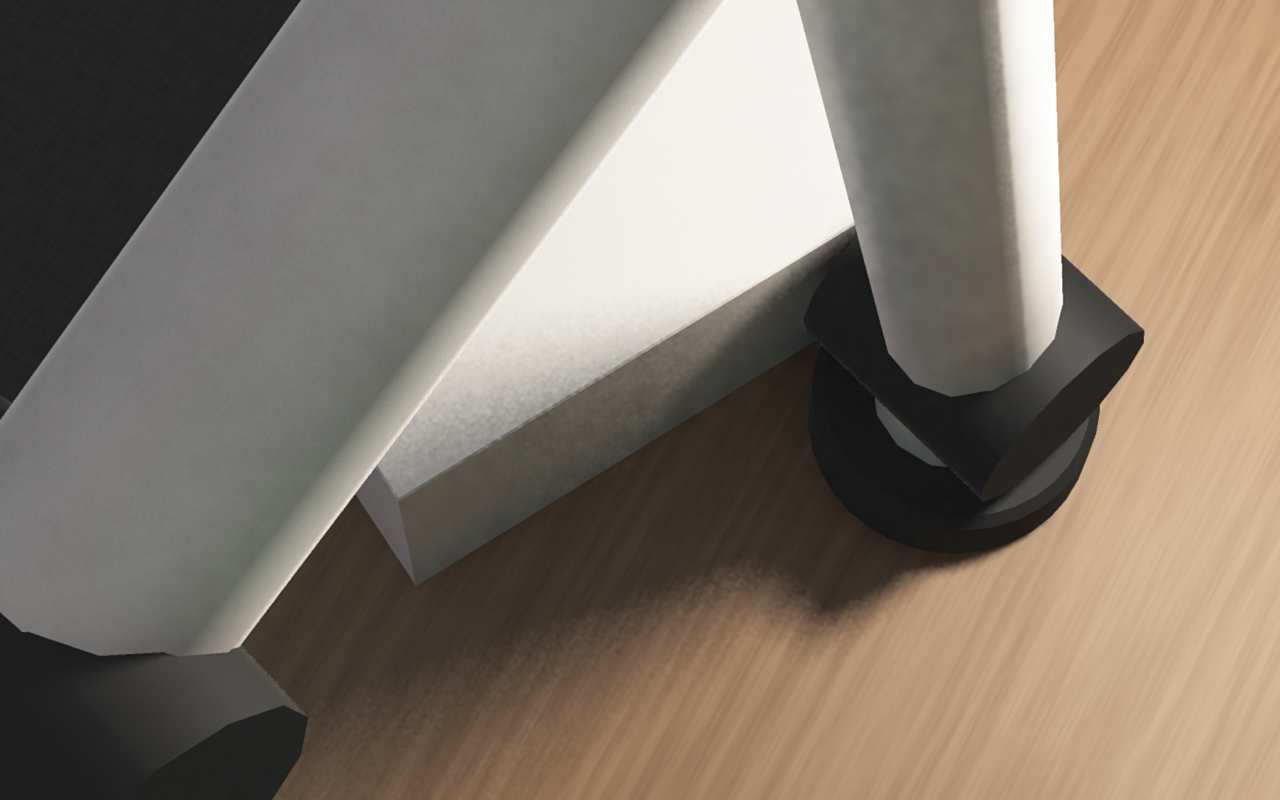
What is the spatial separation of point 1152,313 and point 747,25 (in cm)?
20.4

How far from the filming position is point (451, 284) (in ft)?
1.80

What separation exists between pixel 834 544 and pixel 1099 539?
102 mm

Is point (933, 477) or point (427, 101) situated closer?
point (427, 101)

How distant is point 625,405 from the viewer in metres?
1.10

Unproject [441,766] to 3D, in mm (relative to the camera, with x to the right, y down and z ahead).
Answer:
(-74, 137, 1111)

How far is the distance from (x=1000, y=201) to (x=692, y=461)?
1.120 feet

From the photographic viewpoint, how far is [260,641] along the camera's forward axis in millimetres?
1128

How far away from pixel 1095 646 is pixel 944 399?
143 millimetres

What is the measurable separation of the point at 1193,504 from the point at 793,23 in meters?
0.24

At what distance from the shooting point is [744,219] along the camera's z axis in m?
1.09

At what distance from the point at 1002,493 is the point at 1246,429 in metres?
0.13

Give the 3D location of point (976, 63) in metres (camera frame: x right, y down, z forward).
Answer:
(0.082, -0.082, 0.722)

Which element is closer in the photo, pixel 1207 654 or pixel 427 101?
pixel 427 101

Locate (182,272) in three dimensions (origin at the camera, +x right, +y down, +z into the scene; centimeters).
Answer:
(-8.5, -2.4, 55.0)

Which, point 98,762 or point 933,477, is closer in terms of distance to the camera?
point 98,762

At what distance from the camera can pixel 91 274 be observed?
1933 millimetres

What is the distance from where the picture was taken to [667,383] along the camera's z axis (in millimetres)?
1112

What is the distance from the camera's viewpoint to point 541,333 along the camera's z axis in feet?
3.51

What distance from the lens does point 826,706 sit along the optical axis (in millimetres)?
1120

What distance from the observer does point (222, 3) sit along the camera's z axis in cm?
200.8
